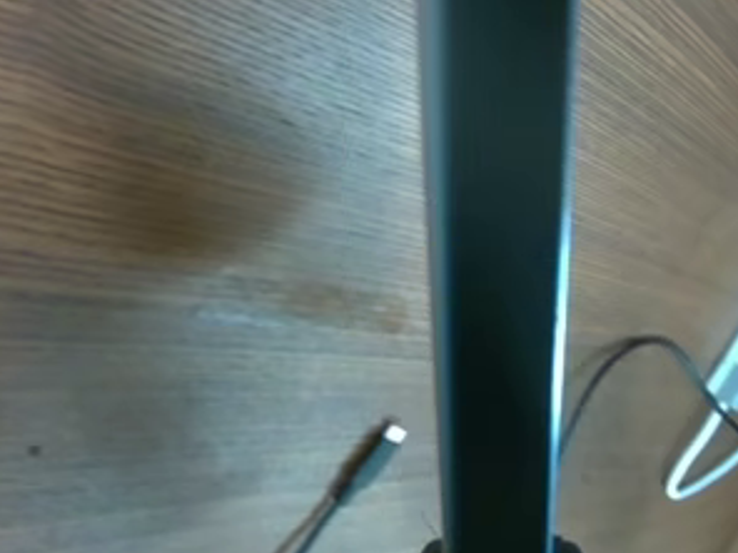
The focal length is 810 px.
**Question:** Does the camera see the surface at (125, 501) from a shorter distance than the surface at (120, 198)?
**Answer:** no

**Question:** Could you estimate how far the surface at (347, 140) is from the camera in inches? A rough figure will do. Tell me briefly.
**Answer:** Looks like 10 in.

**Question:** distance camera the surface at (337, 459)
Answer in inches. A rough figure will do. Tell me briefly.
**Answer:** Estimated at 13 in.

**Question:** Distance of the surface at (445, 58) from the lens in inches? A rough figure will do. Answer in a sentence.
**Answer:** It's roughly 2 in from the lens.

**Question:** Next, the distance between the surface at (445, 58) and the surface at (347, 140). Answer in inches. A rough figure will do. Tell me briefly.
**Answer:** Roughly 8 in in a straight line.

**Question:** How far do you reckon the surface at (233, 188) is from the surface at (125, 501) in inches? A rough figure will do. Tell me briefly.
**Answer:** Looks like 4 in.

**Question:** Please report the distance between the lens and the surface at (233, 188). Answer in inches. A rough figure will do. Tell me briefly.
**Answer:** Approximately 9 in.

**Question:** Depth reading at the surface at (410, 36) in inches? A rough figure will do. Tell me briefly.
**Answer:** Estimated at 9 in.

